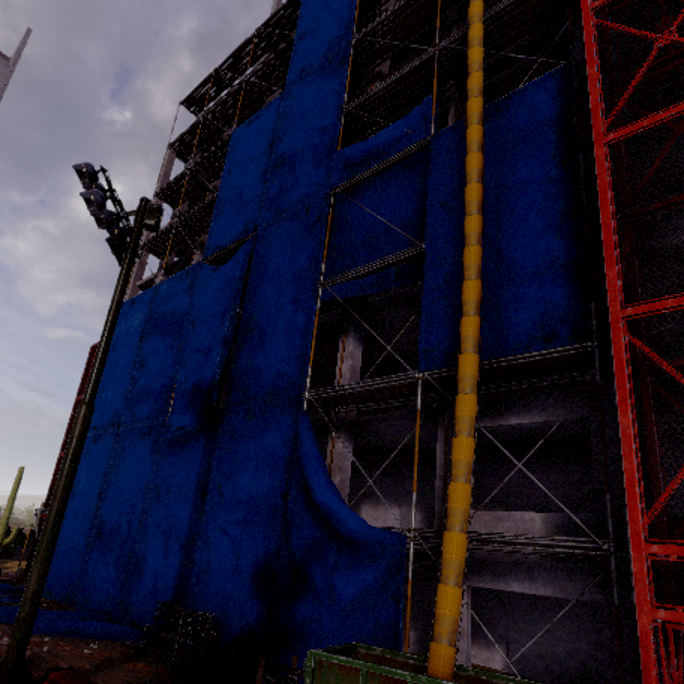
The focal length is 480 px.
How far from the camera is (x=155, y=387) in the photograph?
21.3 m

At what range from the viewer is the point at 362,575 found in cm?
1085

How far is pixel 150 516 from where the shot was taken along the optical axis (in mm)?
17526

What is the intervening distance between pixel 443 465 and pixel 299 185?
500 inches

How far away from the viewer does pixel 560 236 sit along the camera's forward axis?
1171cm

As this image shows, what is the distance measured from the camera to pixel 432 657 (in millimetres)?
7873

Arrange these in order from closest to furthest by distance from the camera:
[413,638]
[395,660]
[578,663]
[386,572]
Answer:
[395,660]
[386,572]
[578,663]
[413,638]

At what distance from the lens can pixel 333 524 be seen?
11.6 metres

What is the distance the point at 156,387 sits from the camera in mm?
21165

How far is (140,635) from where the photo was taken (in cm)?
1402

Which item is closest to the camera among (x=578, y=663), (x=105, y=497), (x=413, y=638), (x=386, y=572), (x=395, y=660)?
(x=395, y=660)

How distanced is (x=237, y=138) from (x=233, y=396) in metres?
15.1

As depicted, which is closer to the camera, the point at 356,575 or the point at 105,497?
the point at 356,575

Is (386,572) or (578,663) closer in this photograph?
(386,572)

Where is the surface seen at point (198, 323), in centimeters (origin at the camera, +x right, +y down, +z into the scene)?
(-616, -75, 2037)

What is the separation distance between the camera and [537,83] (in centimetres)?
1412

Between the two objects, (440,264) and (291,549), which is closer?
(291,549)

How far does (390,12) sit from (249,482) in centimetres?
1899

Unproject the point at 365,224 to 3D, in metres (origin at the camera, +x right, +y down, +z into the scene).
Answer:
(0.75, -3.96, 17.17)

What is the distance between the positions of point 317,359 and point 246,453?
6.71m

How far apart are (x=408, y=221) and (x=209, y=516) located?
1165 centimetres

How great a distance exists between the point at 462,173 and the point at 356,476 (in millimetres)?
11866

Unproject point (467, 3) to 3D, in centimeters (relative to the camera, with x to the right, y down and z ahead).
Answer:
(469, -1277, 2036)
